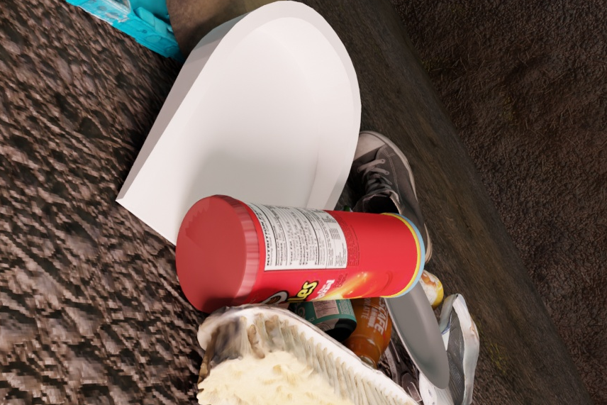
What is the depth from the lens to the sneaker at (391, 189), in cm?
94.9
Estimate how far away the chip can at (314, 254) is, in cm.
54.1
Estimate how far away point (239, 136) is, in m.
0.55
